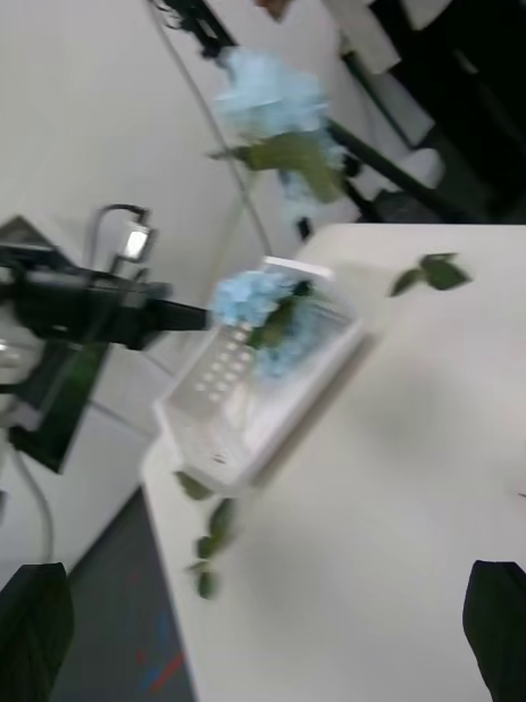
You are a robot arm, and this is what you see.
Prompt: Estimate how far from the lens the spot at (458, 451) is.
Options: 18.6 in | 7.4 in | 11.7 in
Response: 18.6 in

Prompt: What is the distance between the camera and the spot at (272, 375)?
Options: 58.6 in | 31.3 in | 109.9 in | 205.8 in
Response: 31.3 in

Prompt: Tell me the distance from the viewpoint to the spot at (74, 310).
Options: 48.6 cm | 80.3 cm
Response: 48.6 cm

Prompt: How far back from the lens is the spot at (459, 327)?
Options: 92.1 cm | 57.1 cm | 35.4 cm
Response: 57.1 cm

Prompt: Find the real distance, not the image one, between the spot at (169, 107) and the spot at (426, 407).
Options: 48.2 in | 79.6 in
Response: 79.6 in

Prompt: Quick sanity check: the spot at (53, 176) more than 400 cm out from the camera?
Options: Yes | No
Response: No

